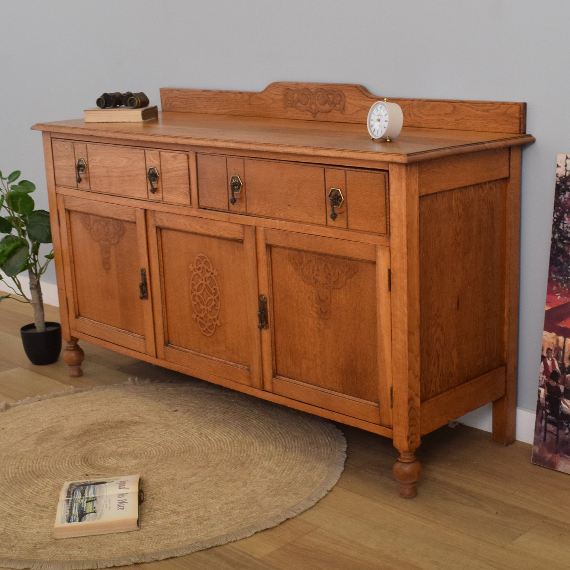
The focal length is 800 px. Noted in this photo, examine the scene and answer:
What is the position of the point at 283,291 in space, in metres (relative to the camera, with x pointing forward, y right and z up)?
(2.35, 0.00, -0.02)

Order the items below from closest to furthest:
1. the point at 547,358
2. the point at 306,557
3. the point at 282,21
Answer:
the point at 306,557, the point at 547,358, the point at 282,21

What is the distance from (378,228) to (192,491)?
91 cm

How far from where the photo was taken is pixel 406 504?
85.6 inches

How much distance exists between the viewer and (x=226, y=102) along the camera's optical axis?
121 inches

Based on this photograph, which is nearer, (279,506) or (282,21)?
(279,506)

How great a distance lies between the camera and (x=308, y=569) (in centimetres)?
190

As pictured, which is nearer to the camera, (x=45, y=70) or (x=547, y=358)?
(x=547, y=358)

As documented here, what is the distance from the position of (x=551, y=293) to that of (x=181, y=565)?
1.27 meters

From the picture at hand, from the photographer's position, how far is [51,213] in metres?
3.04

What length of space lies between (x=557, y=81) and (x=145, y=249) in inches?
55.5

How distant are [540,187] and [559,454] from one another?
2.55 ft

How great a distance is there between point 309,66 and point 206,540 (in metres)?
1.64

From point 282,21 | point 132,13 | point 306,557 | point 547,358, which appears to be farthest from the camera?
point 132,13

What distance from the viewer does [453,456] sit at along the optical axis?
2.42 m

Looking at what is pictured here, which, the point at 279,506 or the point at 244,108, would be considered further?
the point at 244,108

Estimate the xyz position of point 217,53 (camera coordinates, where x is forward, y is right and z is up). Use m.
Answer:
(3.12, -0.26, 0.91)

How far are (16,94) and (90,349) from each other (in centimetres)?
148

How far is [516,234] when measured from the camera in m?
2.35

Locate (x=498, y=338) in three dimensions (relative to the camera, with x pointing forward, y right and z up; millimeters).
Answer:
(2406, 644, -161)

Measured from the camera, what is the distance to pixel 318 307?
227cm

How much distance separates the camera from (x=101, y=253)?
291cm

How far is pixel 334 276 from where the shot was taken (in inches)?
86.7
